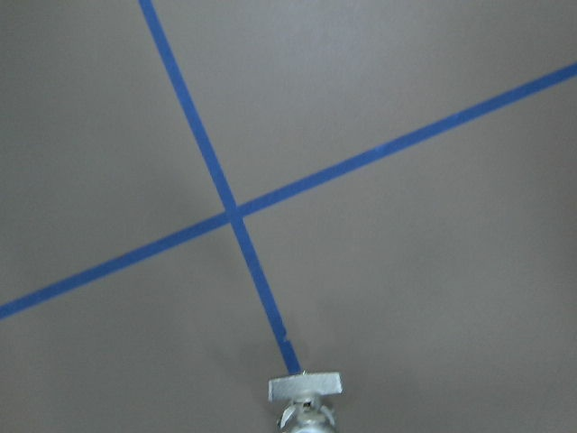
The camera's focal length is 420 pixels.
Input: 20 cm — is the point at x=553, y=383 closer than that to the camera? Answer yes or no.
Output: no
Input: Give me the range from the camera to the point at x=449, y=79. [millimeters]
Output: About 329 mm.
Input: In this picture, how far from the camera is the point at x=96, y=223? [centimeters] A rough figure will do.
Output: The depth is 32 cm.
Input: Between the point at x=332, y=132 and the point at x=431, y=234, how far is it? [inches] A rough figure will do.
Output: Approximately 4 in.
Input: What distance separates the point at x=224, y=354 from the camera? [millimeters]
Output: The camera is 317 mm from the point at x=224, y=354.
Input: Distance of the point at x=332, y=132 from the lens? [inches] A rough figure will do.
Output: I'd estimate 13 in.
